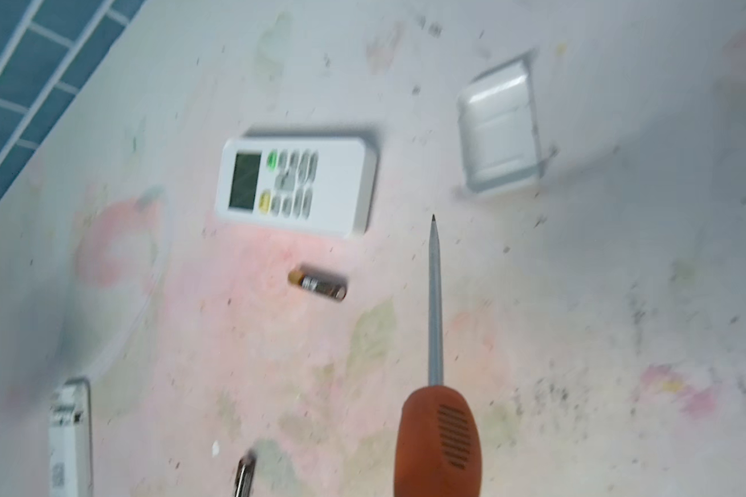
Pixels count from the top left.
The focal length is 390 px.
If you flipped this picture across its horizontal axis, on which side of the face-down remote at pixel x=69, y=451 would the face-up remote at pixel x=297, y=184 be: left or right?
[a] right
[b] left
a
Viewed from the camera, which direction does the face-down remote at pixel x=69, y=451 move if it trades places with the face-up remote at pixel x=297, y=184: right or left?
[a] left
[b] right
b
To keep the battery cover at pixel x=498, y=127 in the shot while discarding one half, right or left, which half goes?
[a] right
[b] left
b
